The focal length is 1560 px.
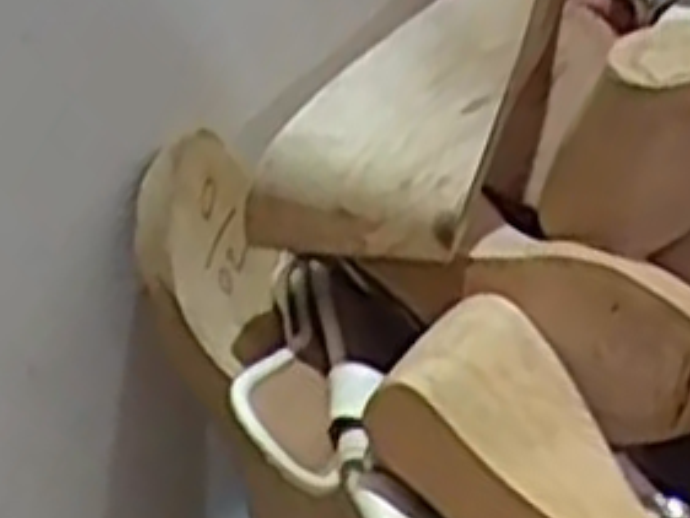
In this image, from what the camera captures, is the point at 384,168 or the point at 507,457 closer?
the point at 507,457

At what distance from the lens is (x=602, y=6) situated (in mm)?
710

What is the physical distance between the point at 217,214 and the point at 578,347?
163 mm

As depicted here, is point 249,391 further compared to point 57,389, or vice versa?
point 57,389

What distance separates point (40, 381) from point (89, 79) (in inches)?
5.04

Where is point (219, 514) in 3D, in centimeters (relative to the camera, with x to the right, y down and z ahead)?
(-6.1, 12.5, 76.1)

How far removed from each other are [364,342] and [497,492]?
0.165 meters

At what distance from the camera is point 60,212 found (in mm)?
622

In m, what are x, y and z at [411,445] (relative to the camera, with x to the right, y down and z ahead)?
(0.024, 0.068, 0.566)

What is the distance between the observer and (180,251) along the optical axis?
2.072 feet

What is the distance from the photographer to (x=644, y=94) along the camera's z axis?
568mm

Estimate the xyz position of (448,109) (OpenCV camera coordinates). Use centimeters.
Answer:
(4.1, -5.9, 61.9)

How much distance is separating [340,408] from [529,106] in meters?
0.161

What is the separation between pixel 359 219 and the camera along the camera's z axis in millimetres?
611

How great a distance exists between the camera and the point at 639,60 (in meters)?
0.587

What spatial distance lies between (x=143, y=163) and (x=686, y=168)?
0.220 meters

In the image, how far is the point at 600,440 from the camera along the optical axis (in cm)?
58.2

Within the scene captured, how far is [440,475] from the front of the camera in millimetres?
560

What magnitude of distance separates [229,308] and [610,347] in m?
0.165

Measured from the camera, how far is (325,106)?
24.16 inches
